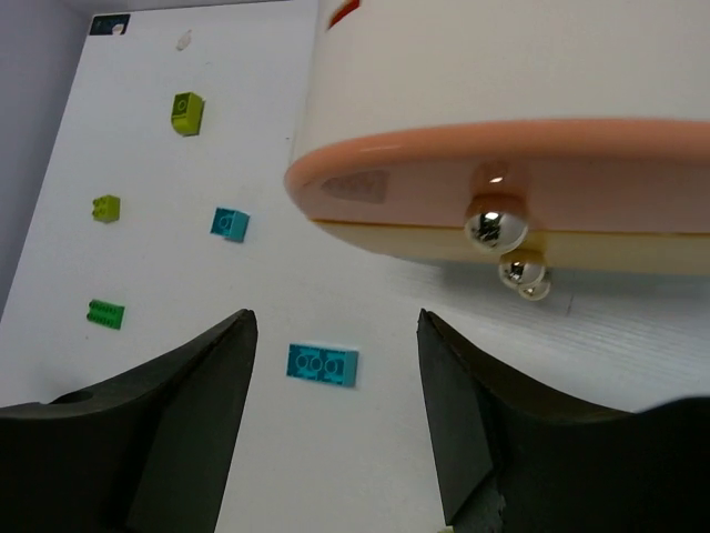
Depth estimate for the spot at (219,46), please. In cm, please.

56.5 cm

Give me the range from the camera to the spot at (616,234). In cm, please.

16.6 cm

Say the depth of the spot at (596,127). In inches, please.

4.2 in

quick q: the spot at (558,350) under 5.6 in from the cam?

No

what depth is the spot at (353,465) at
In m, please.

0.391 m

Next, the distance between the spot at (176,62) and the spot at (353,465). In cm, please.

57.1 cm

